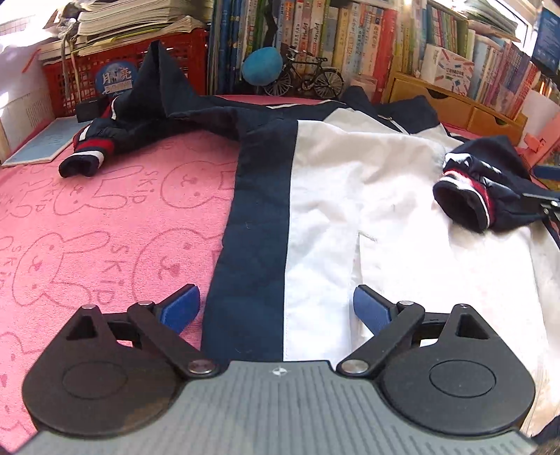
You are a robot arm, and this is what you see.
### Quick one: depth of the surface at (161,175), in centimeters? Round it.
24

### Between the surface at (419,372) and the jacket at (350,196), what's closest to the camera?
surface at (419,372)

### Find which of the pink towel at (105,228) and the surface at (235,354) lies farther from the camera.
pink towel at (105,228)

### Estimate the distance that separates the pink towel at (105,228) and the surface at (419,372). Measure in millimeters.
226

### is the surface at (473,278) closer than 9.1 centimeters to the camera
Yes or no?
No.

